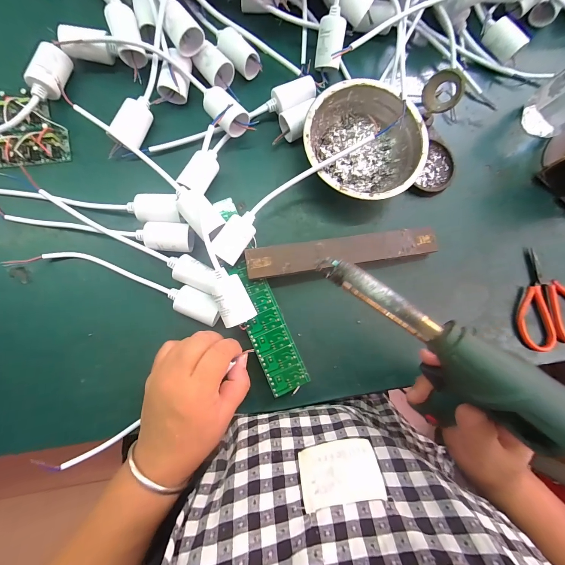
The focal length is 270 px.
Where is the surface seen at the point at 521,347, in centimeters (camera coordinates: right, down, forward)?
(26.9, 7.3, 30.4)

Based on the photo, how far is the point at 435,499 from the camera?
0.591ft

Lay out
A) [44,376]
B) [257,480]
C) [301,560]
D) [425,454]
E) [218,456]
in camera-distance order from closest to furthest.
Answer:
[301,560] < [257,480] < [218,456] < [44,376] < [425,454]

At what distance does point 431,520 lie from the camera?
0.17 metres

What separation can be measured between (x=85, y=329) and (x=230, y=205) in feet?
0.64

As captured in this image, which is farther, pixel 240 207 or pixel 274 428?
pixel 240 207

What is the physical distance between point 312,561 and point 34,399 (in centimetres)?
28.5

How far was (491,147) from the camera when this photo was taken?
336 mm

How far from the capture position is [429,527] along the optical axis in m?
0.17

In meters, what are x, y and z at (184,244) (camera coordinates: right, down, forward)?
(-0.096, -0.037, 0.267)

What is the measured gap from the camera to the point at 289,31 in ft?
1.05

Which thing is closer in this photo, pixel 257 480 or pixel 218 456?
pixel 257 480

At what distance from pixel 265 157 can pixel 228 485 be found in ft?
1.01

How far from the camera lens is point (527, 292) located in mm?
313

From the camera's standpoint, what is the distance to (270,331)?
0.28 metres

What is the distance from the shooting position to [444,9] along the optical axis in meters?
0.30

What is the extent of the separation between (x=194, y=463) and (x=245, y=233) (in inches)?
7.94

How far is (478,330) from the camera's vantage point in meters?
0.31

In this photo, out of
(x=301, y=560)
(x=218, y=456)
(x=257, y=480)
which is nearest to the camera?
(x=301, y=560)

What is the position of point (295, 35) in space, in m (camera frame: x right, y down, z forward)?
(0.015, -0.293, 0.322)

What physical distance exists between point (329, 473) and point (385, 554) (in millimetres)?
49

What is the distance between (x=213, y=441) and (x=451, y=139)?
415mm

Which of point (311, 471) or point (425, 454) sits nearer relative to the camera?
point (311, 471)
